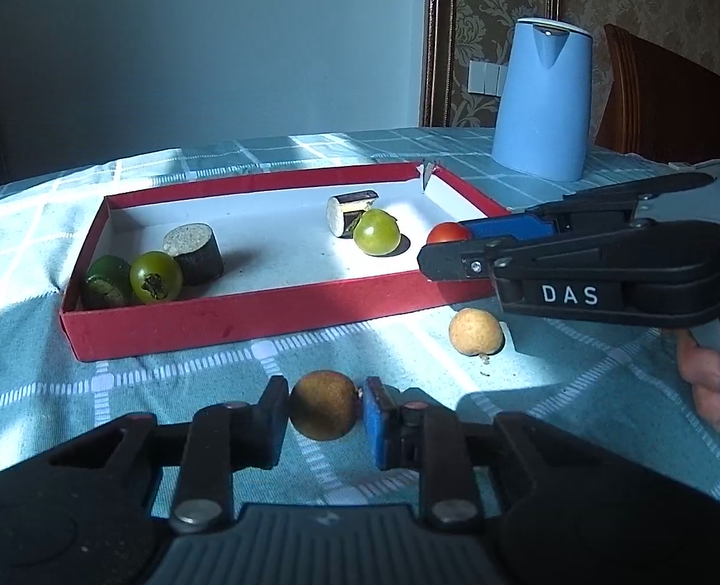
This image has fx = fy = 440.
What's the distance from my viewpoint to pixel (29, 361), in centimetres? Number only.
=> 20
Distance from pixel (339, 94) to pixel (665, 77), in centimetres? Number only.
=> 111
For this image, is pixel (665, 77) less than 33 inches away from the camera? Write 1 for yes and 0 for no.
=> 0
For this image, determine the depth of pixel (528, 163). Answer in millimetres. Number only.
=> 574
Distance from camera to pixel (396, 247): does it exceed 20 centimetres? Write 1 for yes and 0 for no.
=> 1
